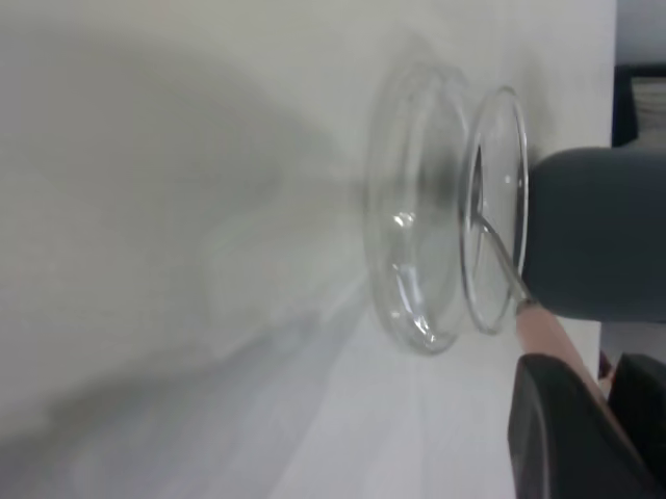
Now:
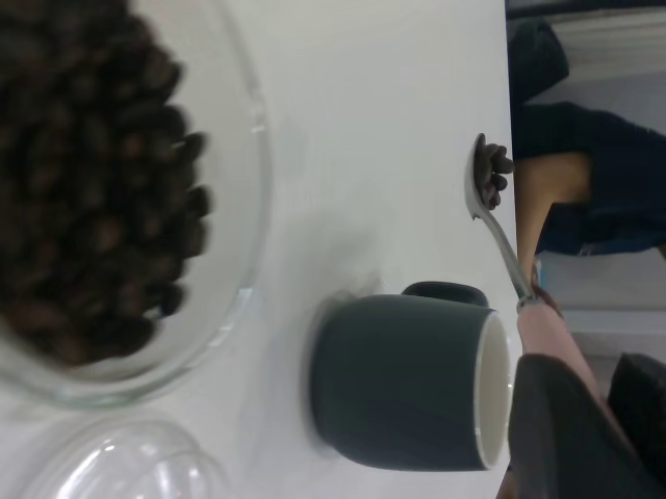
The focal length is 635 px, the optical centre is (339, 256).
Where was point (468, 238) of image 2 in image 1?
hidden
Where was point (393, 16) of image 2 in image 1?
out of view
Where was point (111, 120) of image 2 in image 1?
out of view
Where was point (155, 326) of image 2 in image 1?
out of view
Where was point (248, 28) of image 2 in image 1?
out of view
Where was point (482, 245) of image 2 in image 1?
hidden
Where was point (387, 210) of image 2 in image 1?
[564, 115]
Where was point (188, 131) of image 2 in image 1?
out of view
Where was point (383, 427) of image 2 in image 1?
[612, 242]
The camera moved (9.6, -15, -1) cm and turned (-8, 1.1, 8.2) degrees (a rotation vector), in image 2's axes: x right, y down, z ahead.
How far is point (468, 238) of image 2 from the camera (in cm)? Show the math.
In image 1: hidden, so can't triangulate
Depth by eye ≈ 64.9 cm
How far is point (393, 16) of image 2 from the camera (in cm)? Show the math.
In image 1: out of view, so can't triangulate
Depth by eye ≈ 46.6 cm
